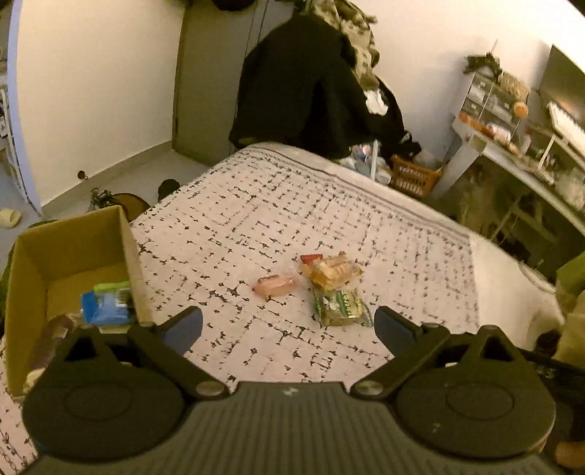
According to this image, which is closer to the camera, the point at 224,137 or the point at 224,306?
the point at 224,306

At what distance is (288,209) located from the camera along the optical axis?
1.631 feet

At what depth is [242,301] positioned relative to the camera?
0.343 m

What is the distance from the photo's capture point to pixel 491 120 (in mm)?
659

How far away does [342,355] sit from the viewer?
12.00 inches

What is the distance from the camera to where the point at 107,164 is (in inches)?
45.31

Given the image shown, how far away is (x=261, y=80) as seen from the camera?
622 millimetres

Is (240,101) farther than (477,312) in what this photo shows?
Yes

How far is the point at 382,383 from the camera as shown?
0.061 metres

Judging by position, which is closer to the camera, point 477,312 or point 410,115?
point 477,312

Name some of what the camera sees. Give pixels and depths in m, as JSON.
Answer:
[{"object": "bed", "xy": [365, 204], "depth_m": 0.559}, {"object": "box", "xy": [69, 238], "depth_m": 0.254}]

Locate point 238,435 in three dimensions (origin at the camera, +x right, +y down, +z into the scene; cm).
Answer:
(-1.0, 3.8, 4.4)

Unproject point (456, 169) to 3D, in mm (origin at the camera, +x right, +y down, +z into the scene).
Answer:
(449, -200, 617)

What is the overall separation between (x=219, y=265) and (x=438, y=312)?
340 mm

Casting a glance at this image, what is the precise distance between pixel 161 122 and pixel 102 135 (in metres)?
0.409

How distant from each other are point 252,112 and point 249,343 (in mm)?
601

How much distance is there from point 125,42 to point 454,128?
56.36 inches

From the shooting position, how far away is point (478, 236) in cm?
57.3
